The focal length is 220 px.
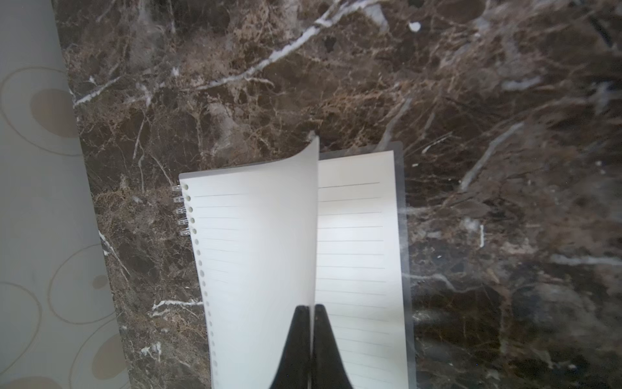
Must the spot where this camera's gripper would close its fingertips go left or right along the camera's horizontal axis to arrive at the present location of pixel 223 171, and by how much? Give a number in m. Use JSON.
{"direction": "left", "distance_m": 0.072}

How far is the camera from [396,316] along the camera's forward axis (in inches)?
5.74

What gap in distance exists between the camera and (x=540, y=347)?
12.2 cm

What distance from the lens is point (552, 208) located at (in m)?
0.11

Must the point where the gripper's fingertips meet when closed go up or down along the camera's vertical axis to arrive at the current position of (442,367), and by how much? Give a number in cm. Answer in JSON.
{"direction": "down", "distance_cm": 5.6}

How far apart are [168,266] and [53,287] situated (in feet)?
0.61

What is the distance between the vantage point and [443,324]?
0.14 m

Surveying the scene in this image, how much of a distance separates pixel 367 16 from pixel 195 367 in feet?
1.11

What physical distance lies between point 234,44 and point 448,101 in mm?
154

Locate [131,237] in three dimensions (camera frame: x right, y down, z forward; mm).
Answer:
(-201, 46, 247)

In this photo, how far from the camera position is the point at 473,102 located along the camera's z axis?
118 millimetres

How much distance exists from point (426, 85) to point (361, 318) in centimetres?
14.7

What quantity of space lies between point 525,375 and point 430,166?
0.415ft

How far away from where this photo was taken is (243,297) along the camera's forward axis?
19.5 cm

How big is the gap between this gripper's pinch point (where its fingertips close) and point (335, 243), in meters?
0.06

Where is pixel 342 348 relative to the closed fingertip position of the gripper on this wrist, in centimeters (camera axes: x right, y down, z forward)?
(2.6, 5.9, 6.9)

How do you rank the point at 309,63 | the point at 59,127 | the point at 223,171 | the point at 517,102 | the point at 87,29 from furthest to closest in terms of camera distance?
1. the point at 59,127
2. the point at 87,29
3. the point at 223,171
4. the point at 309,63
5. the point at 517,102

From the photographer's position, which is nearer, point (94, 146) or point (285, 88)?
point (285, 88)

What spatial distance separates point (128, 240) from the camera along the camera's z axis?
0.819 feet

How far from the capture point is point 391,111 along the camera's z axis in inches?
5.25

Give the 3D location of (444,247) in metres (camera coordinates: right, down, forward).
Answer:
(0.083, 0.030, 0.133)

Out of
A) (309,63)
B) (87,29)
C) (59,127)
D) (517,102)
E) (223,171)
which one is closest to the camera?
(517,102)

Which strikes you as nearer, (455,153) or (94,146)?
(455,153)

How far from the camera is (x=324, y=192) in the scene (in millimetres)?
152

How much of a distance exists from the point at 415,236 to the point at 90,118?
0.35 metres

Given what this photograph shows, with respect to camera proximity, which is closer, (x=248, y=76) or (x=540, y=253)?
(x=540, y=253)

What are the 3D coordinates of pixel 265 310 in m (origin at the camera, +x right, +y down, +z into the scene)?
(-0.037, 0.093, 0.186)
